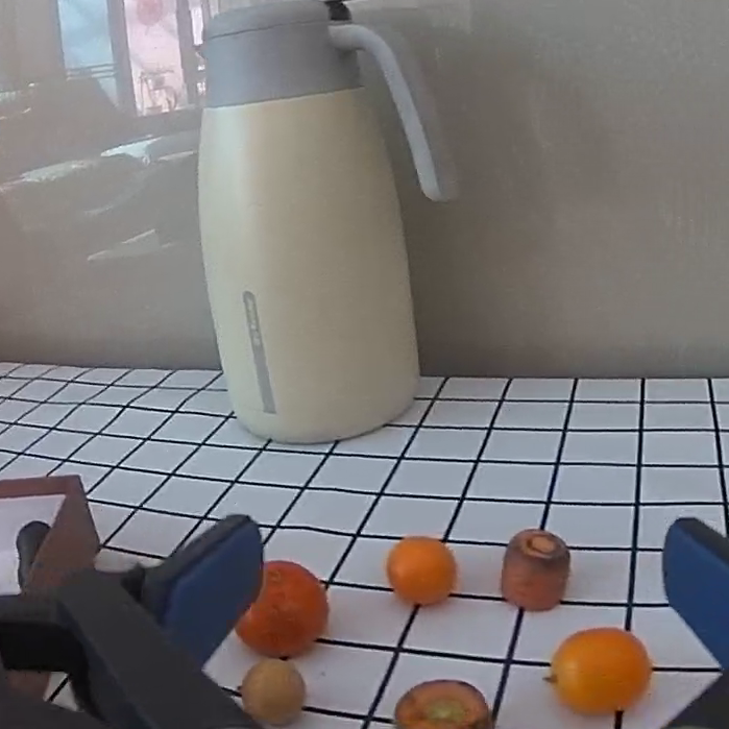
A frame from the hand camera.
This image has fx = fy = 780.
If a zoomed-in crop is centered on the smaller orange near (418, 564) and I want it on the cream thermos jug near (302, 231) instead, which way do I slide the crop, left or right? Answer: Left
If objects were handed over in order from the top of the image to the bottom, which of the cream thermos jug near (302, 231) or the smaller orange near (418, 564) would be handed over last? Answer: The smaller orange
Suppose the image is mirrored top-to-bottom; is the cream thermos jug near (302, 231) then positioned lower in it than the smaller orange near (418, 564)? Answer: Yes
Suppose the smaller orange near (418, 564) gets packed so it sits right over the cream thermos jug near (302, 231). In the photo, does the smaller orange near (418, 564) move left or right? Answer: Left
